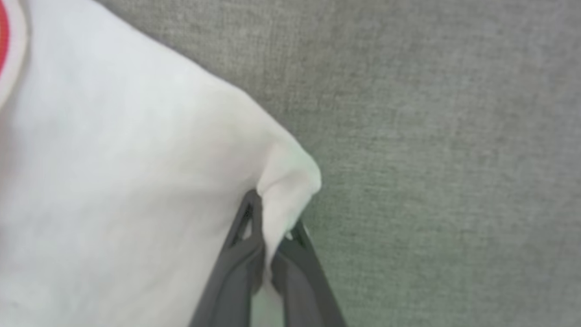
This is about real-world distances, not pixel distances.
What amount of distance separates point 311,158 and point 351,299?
1.97 inches

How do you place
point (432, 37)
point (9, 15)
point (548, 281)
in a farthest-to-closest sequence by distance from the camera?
point (548, 281) → point (432, 37) → point (9, 15)

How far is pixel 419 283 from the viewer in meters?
0.107

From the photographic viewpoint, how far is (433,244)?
10.6 cm

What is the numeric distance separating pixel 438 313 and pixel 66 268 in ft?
0.400

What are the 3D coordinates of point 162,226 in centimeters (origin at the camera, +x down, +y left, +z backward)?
(1.8, 3.7, -8.9)

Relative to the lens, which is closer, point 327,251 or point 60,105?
point 60,105

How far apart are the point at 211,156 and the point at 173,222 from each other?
23mm

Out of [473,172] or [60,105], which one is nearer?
[60,105]

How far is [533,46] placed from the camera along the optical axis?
0.323 ft

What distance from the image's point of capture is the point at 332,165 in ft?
0.312

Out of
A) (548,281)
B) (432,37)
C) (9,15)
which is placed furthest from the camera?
(548,281)

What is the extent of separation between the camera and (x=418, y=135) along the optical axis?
0.098m

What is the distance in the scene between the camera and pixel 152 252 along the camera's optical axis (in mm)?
89

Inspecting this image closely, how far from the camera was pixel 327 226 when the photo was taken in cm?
9.9

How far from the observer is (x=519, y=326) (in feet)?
0.389

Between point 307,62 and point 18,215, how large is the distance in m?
0.091

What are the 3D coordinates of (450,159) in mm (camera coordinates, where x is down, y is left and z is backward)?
(-1, -49, -101)

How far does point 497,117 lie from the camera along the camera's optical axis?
10.1 centimetres

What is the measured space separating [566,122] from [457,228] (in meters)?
0.047

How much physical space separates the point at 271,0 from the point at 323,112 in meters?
0.033

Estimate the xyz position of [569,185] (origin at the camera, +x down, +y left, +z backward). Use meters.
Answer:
(0.008, -0.093, -0.110)
